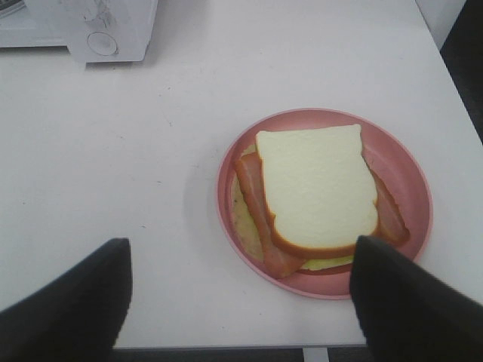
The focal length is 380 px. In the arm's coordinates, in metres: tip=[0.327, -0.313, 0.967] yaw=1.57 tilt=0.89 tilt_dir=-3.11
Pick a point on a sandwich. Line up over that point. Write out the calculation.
Sandwich: at (317, 189)
Spot straight below the gripper: (243, 339)
Gap right in the picture: about 0.069 m
Gap up in the picture: about 0.120 m
Picture right, in the arm's axes = (cos(yaw), sin(yaw)) = (cos(1.57), sin(1.57)) = (0.001, 1.000)
Picture up, in the arm's axes = (-sin(yaw), cos(yaw)) = (-1.000, 0.001)
Move = gap right * picture right + gap up * picture up = 0.069 * (0.001, 1.000) + 0.120 * (-1.000, 0.001) = (-0.120, 0.069) m
Goal = tip + move = (0.327, -0.313) + (-0.120, 0.069) = (0.207, -0.244) m
Length of the move = sqrt((-0.120)^2 + 0.069^2) = 0.138 m
Lined up before the move (within 0.02 m)? 0.138 >= 0.02, so no
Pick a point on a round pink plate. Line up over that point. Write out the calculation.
Round pink plate: at (400, 170)
Spot straight below the gripper: (243, 339)
Gap right in the picture: about 0.165 m
Gap up in the picture: about 0.160 m
Picture right, in the arm's axes = (cos(yaw), sin(yaw)) = (cos(1.57), sin(1.57)) = (0.001, 1.000)
Picture up, in the arm's axes = (-sin(yaw), cos(yaw)) = (-1.000, 0.001)
Move = gap right * picture right + gap up * picture up = 0.165 * (0.001, 1.000) + 0.160 * (-1.000, 0.001) = (-0.160, 0.165) m
Goal = tip + move = (0.327, -0.313) + (-0.160, 0.165) = (0.167, -0.148) m
Length of the move = sqrt((-0.160)^2 + 0.165^2) = 0.230 m
Lined up before the move (within 0.02 m)? 0.230 >= 0.02, so no
